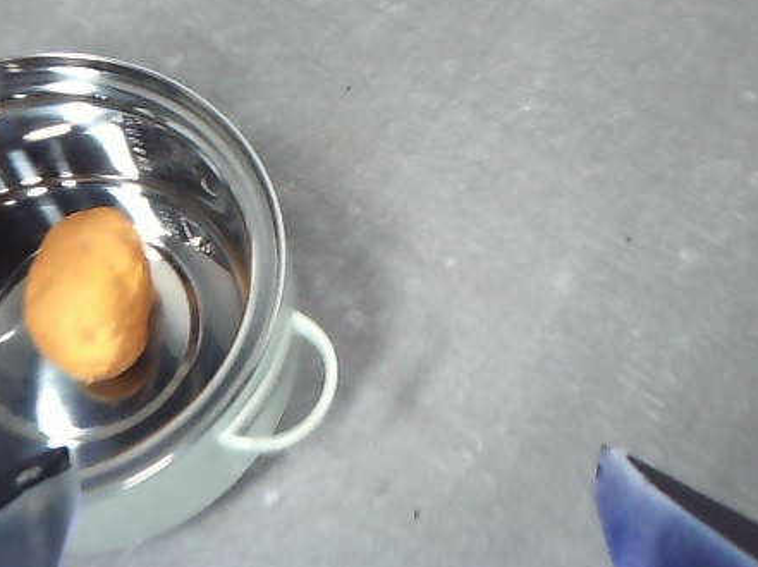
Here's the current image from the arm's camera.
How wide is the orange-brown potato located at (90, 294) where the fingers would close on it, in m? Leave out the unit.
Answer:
0.063
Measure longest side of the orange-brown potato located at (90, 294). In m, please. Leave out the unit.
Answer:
0.091
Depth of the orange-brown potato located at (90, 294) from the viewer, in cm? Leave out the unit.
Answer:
38.9
